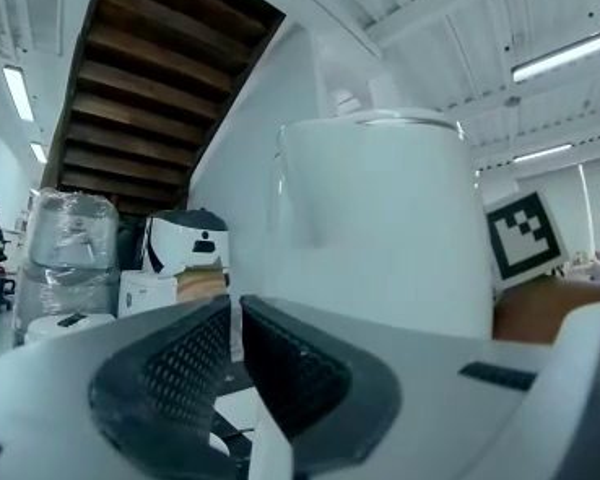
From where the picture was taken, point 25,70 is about 3.8 feet away.
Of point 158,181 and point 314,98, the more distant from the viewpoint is point 158,181.
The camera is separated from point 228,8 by 3.7 feet.
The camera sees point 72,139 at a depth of 4.3 feet.
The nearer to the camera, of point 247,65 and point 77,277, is point 77,277.
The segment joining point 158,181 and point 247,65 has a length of 4.7 feet.
